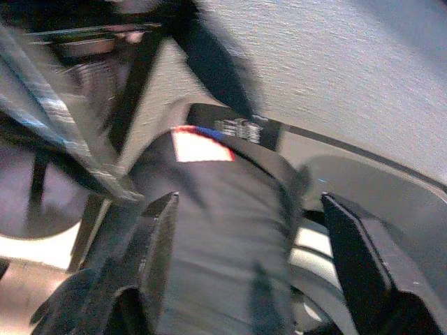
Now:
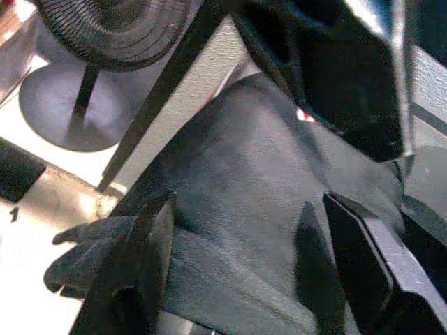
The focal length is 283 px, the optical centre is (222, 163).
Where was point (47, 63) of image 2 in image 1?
out of view
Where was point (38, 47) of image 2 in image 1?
out of view
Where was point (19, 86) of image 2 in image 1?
out of view
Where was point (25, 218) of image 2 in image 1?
out of view
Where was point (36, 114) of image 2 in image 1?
out of view
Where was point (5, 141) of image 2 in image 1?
out of view
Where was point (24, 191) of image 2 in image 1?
out of view
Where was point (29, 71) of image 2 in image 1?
out of view
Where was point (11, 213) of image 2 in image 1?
out of view
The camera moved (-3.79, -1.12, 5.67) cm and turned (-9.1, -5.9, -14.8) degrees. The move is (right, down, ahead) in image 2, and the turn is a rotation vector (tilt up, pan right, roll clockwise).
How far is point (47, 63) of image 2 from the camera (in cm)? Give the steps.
Same point in image 1: out of view, so can't triangulate
Depth ≈ 79.5 cm
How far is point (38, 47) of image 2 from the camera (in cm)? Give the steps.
Same point in image 1: out of view, so can't triangulate
Depth ≈ 79.2 cm
